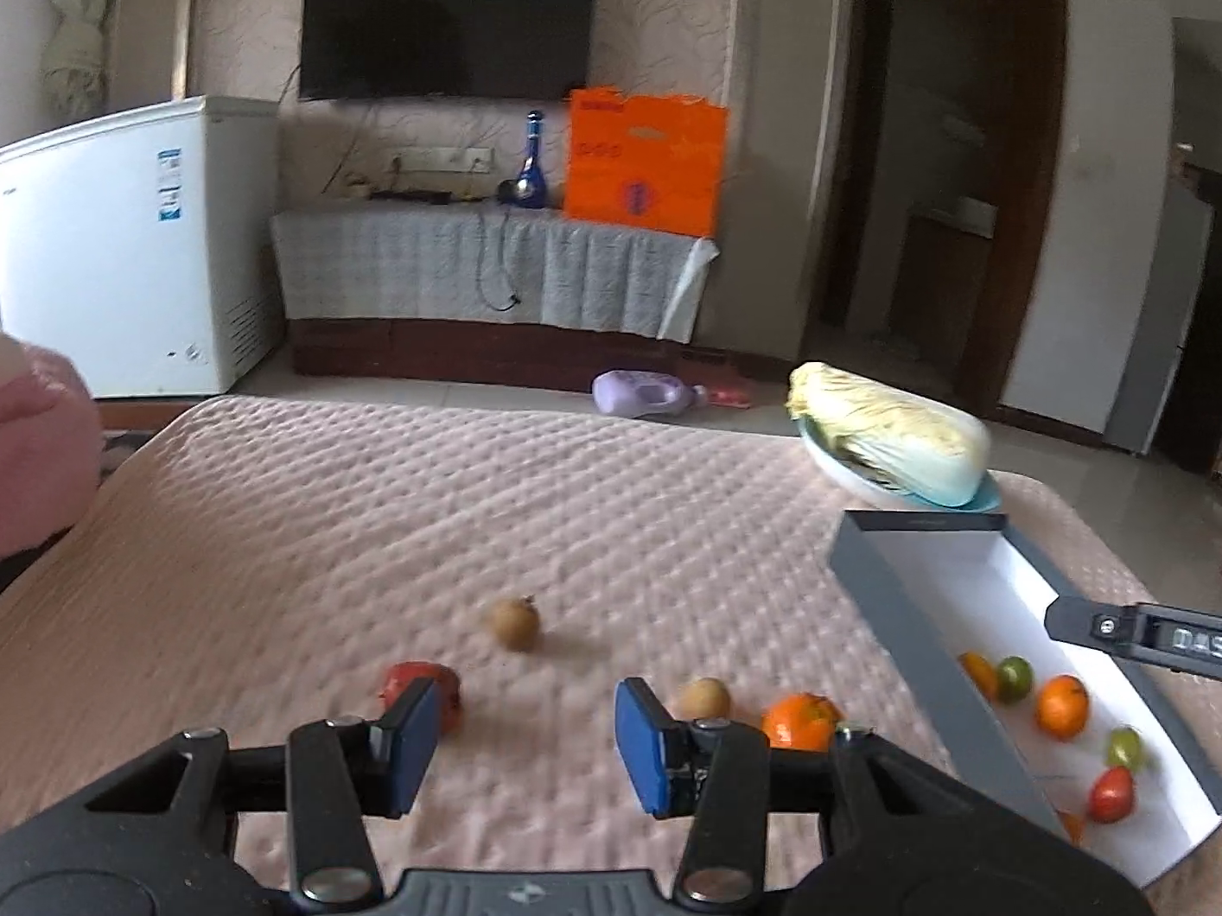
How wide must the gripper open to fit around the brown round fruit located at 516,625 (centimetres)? 2.7 centimetres
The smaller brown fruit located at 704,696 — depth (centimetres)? 28.5 centimetres
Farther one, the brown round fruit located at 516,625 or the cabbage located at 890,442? the cabbage
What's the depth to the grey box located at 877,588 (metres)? 0.350 metres
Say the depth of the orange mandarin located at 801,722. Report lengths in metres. 0.258 metres
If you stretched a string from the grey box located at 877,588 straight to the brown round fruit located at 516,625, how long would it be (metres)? 0.220 metres
